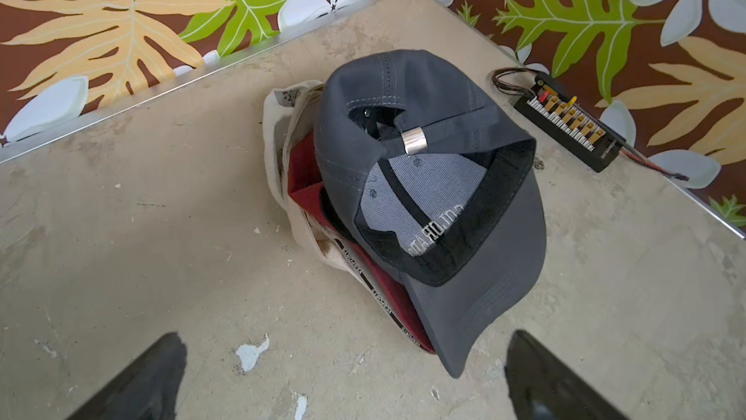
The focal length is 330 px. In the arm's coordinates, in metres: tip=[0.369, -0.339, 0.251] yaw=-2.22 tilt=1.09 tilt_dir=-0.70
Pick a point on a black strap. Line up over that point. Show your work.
Black strap: at (422, 218)
Going straight down, the gripper lands at: (320, 396)
Gap right in the picture ≈ 0.089 m
Gap up in the picture ≈ 0.132 m
Picture right, in the arm's axes = (cos(yaw), sin(yaw)) = (cos(-2.22), sin(-2.22)) = (-0.605, -0.797)
Picture up, in the arm's axes = (-sin(yaw), cos(yaw)) = (0.797, -0.605)
Move = gap right × picture right + gap up × picture up = 0.089 × (-0.605, -0.797) + 0.132 × (0.797, -0.605) = (0.051, -0.151) m
Goal = tip + move = (0.369, -0.339) + (0.051, -0.151) = (0.420, -0.490) m
Distance to move = √(0.051² + (-0.151)²) = 0.159 m
Lined up already (within 0.02 m)? 0.159 ≥ 0.02, so no
